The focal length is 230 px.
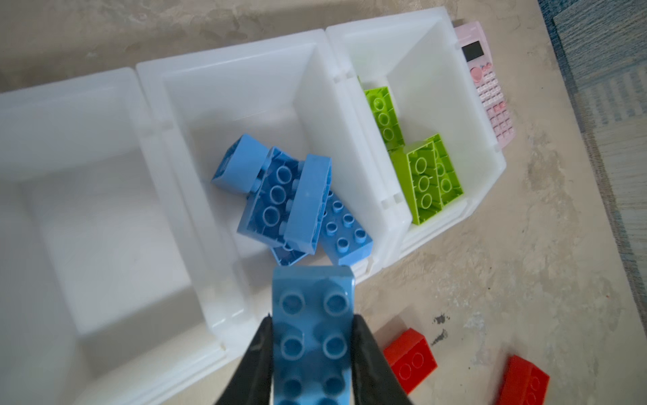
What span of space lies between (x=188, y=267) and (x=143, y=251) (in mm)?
91

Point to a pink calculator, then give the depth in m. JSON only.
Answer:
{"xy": [490, 88], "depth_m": 0.294}

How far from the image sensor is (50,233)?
16.5 cm

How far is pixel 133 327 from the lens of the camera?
17.4 centimetres

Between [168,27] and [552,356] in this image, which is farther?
[552,356]

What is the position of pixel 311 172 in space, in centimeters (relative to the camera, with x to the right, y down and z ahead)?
(0.1, -1.5, 16.1)

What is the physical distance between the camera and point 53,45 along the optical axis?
0.596ft

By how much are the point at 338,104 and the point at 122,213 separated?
0.605 ft

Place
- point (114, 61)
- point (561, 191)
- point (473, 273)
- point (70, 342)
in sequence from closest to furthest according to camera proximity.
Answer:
point (70, 342), point (114, 61), point (473, 273), point (561, 191)

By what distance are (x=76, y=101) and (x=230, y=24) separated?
16.0 cm

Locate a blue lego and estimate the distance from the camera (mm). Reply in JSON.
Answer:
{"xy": [312, 295], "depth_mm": 85}

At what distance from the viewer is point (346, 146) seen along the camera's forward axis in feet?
0.54

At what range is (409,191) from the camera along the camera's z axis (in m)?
0.20

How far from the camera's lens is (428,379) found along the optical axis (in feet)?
0.79

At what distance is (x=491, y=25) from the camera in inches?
13.01

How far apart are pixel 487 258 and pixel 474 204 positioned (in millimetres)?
101

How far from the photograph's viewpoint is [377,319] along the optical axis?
231mm

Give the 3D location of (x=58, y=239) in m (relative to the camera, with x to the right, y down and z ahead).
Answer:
(-0.185, 0.030, 0.166)

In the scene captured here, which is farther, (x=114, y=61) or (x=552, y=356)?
(x=552, y=356)
